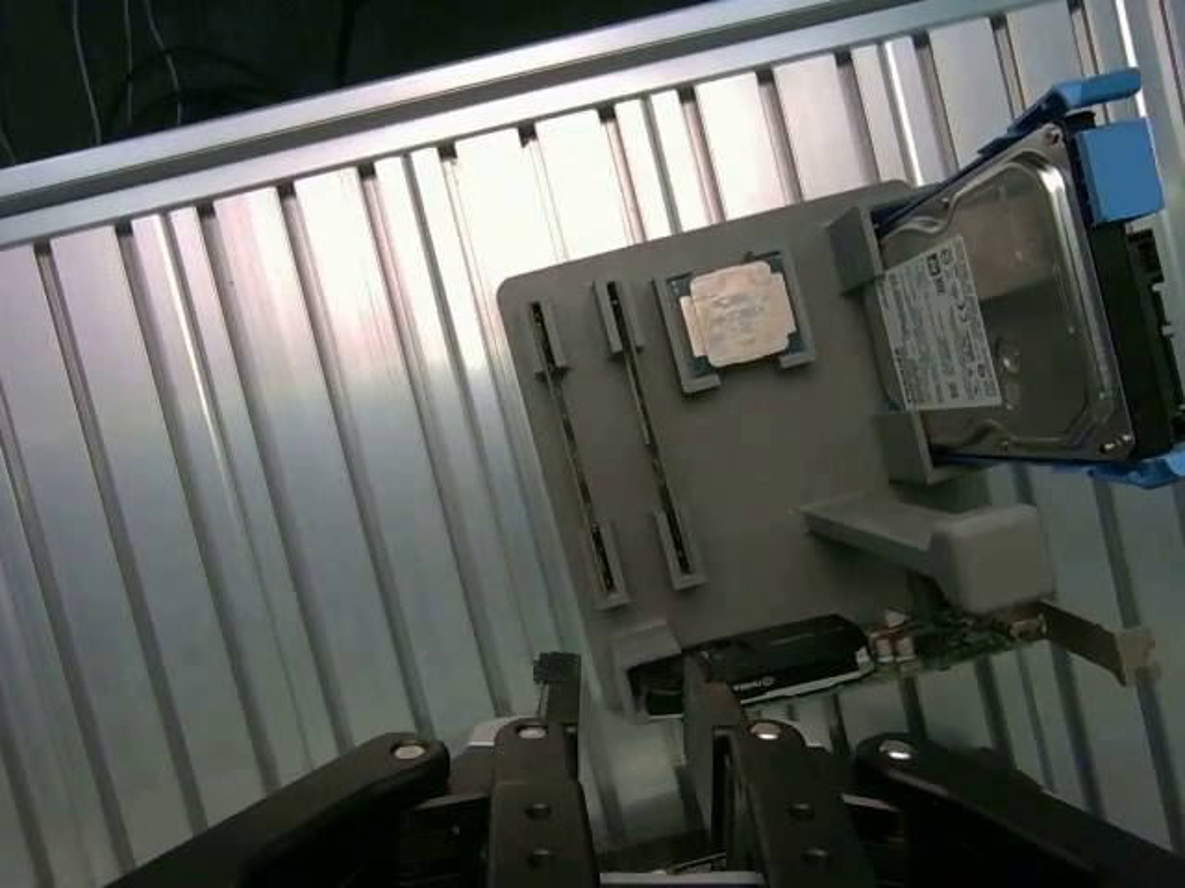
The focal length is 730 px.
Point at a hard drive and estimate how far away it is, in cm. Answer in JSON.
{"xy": [1043, 361], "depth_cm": 22.8}
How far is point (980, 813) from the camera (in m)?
0.086
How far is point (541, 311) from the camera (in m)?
0.324
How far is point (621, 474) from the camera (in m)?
0.346
